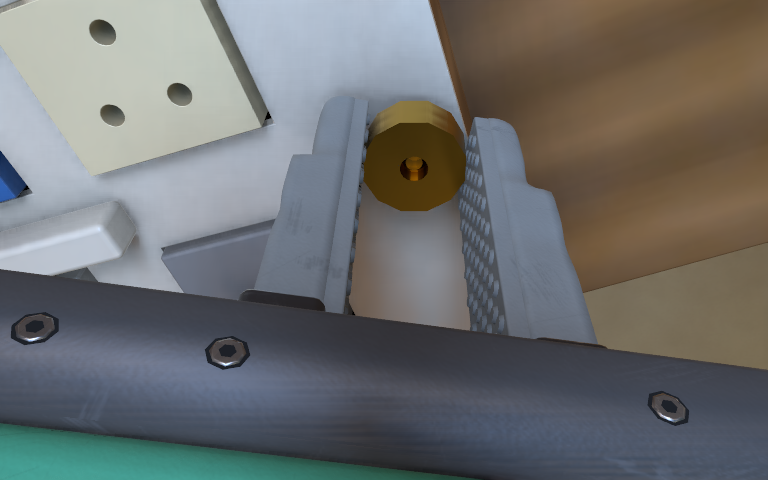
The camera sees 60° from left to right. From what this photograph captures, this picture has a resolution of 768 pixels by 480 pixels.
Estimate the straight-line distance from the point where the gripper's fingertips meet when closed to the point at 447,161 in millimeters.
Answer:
13

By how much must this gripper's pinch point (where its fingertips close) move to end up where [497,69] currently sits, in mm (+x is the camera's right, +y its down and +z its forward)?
(29, -31, 51)

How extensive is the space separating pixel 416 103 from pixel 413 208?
0.083ft

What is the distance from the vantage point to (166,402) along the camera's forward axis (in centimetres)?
6.6

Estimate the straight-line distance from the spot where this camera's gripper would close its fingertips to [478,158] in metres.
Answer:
0.024

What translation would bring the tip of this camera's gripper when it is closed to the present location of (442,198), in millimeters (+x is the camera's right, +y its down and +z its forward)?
(7, 14, -3)

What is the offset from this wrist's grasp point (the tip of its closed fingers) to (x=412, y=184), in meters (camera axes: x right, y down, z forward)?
(-0.001, 0.011, -0.005)

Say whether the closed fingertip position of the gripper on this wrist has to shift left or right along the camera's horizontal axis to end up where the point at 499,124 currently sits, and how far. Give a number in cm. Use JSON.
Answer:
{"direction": "right", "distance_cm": 1.9}

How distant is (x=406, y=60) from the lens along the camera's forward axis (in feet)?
0.514

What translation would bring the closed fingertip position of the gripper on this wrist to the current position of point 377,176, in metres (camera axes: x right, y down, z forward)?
(-0.009, 0.009, -0.006)

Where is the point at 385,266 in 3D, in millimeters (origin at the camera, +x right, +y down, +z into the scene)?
(0, 8, 196)

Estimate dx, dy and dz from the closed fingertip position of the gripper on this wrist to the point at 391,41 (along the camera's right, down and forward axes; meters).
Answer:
(-0.006, -0.022, -0.009)

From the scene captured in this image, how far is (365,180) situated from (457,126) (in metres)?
0.026

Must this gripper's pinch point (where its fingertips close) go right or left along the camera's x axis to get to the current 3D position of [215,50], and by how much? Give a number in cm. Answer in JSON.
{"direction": "left", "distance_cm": 4.7}

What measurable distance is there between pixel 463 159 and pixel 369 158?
0.072 ft

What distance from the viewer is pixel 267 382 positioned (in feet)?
0.230

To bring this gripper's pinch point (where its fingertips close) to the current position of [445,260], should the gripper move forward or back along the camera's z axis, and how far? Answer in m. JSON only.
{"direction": "forward", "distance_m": 0.031}

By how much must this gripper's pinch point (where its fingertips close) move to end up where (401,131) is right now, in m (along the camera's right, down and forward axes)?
(-0.004, -0.001, -0.014)

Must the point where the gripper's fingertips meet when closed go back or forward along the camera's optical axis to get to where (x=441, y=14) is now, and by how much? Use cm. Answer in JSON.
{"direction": "forward", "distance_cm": 3.1}

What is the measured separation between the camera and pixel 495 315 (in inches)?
4.28
